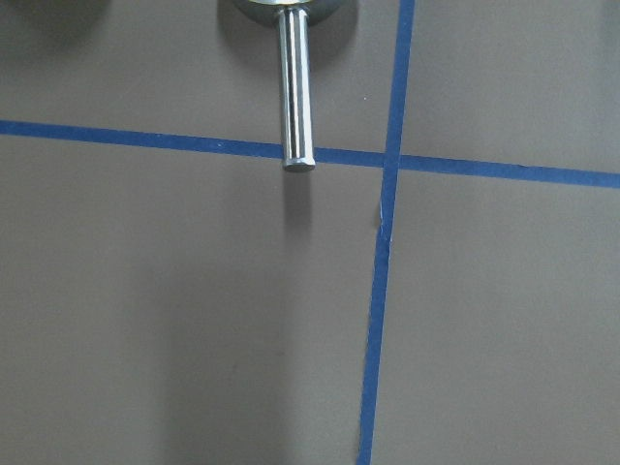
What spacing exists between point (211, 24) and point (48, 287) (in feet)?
0.705

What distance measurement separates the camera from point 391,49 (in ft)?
1.001

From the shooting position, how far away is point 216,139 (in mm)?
309

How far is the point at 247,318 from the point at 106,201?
0.127 m

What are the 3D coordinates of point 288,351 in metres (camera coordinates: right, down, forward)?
(-0.016, 0.082, 0.306)

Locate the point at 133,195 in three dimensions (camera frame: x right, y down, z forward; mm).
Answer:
(-123, -25, 310)

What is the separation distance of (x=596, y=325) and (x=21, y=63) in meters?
0.435

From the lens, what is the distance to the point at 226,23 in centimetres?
30.9

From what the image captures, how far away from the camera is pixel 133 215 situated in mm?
310

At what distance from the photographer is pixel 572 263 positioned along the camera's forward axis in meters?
0.301

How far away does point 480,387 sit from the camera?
0.302 meters

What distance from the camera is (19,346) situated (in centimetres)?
31.2

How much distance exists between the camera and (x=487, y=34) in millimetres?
304

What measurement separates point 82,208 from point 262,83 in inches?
5.97

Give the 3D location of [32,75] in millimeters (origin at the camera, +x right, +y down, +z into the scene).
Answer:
(-196, -110, 313)

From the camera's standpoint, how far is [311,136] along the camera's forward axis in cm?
25.4

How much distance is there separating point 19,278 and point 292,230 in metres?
0.194

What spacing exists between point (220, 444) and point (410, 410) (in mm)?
132
